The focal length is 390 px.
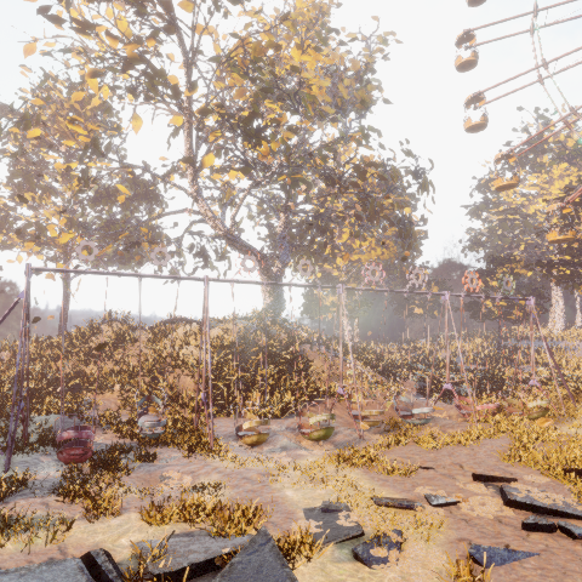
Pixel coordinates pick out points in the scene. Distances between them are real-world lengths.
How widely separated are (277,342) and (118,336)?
443 inches

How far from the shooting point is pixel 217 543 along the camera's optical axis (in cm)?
693

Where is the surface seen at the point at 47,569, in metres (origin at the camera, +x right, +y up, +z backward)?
(-4.04, -4.62, -5.89)

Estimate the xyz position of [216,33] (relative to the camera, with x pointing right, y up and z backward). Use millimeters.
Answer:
(-4223, 14050, -21419)

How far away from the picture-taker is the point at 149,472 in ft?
37.1

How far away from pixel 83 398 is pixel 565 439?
22.5 metres

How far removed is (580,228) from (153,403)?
137 feet

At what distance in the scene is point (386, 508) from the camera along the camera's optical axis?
360 inches

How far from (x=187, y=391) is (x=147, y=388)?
2.46m

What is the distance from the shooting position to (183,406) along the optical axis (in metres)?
18.1

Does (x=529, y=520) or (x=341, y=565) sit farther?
(x=529, y=520)

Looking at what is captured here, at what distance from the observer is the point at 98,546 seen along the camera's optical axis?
6.80 meters

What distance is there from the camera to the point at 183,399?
728 inches

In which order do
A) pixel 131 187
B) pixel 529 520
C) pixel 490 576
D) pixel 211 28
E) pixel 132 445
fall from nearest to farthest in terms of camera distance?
pixel 490 576
pixel 529 520
pixel 132 445
pixel 211 28
pixel 131 187

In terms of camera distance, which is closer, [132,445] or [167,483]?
[167,483]

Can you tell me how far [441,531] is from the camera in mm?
8192

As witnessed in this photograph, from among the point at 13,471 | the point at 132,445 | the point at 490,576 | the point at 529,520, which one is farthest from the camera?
the point at 132,445

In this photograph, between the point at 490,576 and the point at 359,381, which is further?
the point at 359,381

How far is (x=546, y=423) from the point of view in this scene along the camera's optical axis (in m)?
12.4

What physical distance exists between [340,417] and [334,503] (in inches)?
471

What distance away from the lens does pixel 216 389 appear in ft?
63.8

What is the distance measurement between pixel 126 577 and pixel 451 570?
523 centimetres

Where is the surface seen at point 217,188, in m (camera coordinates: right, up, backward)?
(-6.69, 8.97, -34.13)
